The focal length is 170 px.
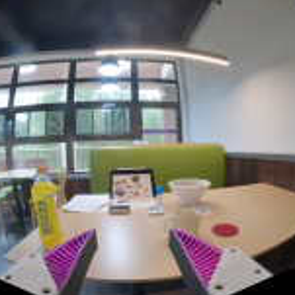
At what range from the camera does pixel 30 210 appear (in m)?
2.358

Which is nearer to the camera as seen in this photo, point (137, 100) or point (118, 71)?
point (118, 71)

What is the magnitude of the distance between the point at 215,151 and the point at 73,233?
154.3cm

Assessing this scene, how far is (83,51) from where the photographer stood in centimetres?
288.4

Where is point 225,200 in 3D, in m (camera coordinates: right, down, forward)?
(0.410, 0.261, 0.787)

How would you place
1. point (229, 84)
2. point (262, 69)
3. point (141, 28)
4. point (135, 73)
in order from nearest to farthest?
point (262, 69), point (229, 84), point (141, 28), point (135, 73)

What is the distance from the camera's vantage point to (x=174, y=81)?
3.725m

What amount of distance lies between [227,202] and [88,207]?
67.1 centimetres

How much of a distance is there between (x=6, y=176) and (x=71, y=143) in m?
1.644

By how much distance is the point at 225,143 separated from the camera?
7.064 ft

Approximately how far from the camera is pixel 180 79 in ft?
11.745

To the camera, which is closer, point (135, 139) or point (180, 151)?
point (180, 151)

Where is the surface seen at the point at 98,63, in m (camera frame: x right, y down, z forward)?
(-1.019, -1.868, 3.308)

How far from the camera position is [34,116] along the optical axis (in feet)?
9.495

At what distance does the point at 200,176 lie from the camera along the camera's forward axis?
63.99 inches

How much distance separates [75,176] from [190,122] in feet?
8.250

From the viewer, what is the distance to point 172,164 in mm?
1590
